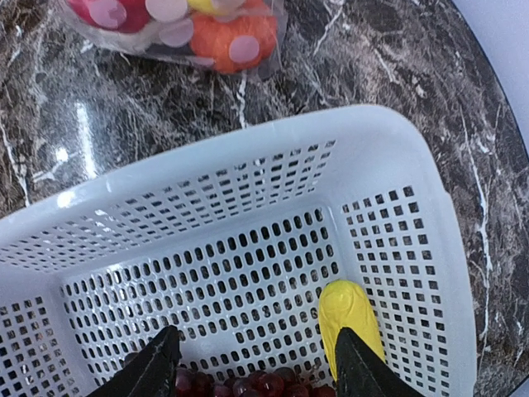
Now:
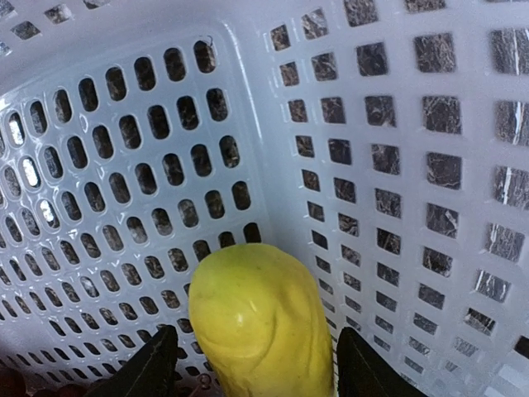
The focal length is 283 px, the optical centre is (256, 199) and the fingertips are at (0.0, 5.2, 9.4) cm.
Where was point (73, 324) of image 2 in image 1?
[251, 334]
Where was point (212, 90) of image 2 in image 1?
[322, 227]
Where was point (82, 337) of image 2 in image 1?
[253, 342]
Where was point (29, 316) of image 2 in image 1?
[224, 331]
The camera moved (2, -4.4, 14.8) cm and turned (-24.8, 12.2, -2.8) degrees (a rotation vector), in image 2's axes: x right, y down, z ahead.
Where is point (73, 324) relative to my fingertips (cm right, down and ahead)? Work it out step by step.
Match in image 1: (251, 334)
Lens distortion: too large to triangulate
Depth by eye ≈ 9.6 cm
Right of the camera ≈ -7.9 cm
Down from the camera ≈ 5.4 cm
Offset = (right, down, depth) - fingertips = (-7.9, 5.4, 9.6) - (0.0, 5.2, 9.4) = (-7.9, 0.2, 0.2) cm
Between the fingers? no
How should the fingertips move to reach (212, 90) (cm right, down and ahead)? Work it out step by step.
Match in image 1: (322, 227)
Lens distortion: too large to triangulate
Depth by eye ≈ 8.4 cm
Right of the camera ≈ -1.4 cm
Down from the camera ≈ -3.4 cm
Offset = (right, down, depth) - fingertips = (-1.4, -3.4, 8.4) - (0.0, 5.2, 9.4) = (-1.4, -8.6, -1.0) cm
Between the fingers? no
